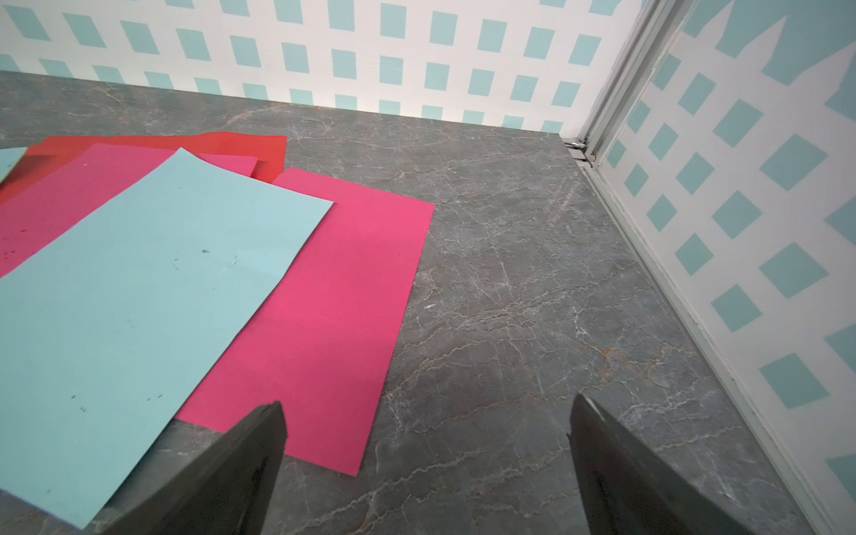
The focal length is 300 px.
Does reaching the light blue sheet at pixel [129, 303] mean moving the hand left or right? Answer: left
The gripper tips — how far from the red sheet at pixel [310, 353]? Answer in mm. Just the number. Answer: 111
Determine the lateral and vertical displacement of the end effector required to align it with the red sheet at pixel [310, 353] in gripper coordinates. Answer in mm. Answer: 69 to the left and 42 down
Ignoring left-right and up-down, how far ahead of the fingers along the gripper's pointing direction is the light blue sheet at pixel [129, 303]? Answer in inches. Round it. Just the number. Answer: 4
